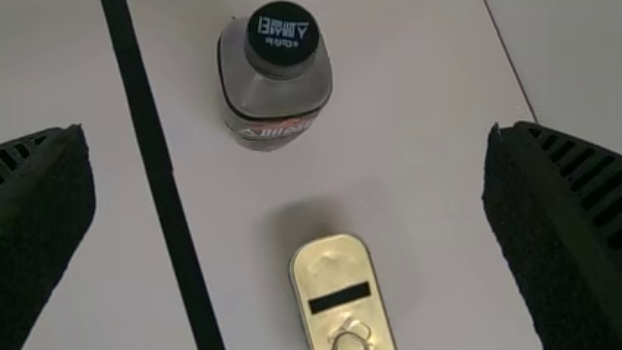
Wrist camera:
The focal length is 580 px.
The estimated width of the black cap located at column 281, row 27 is 3.8 centimeters.
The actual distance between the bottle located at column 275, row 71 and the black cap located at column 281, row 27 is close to 2.3 centimeters.
